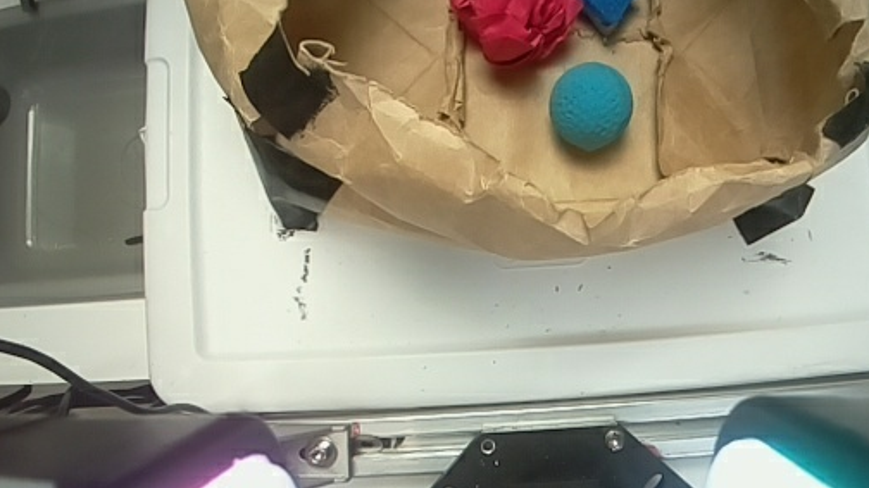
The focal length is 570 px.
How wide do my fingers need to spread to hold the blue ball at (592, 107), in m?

0.040

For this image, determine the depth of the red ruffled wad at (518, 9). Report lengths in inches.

10.2

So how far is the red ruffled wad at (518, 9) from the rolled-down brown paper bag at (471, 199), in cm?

12.9

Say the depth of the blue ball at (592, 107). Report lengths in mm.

268

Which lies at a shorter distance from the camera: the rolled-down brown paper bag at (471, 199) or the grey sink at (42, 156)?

rolled-down brown paper bag

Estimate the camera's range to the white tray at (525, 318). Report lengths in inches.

11.4

